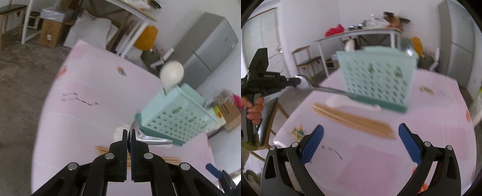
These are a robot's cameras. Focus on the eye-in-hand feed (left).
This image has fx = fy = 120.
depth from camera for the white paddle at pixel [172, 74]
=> 221 millimetres
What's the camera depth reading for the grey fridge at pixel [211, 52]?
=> 1384 millimetres
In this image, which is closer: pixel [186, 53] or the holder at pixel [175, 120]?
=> the holder at pixel [175, 120]
